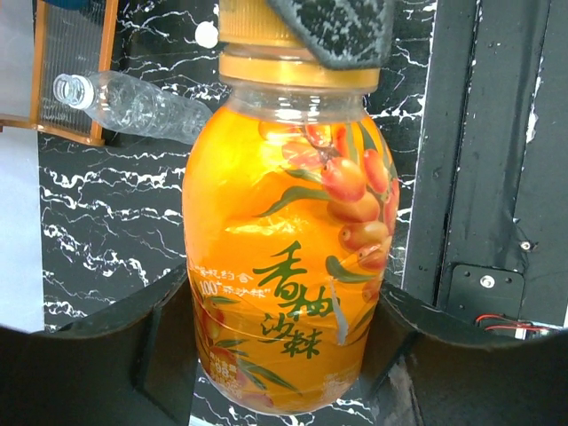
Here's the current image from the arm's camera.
Of the surface at (530, 78) and the surface at (209, 321), the more distant from the viewpoint is the surface at (530, 78).
Of the surface at (171, 249) and the surface at (327, 192), the more distant from the viewpoint is the surface at (171, 249).
Of the surface at (266, 122) and the surface at (178, 345), the more distant from the viewpoint is the surface at (178, 345).
The range from the camera to the surface at (94, 90) is 13.5 inches.
As the crow flies, the surface at (94, 90) to the surface at (178, 345) is 13.1 inches.
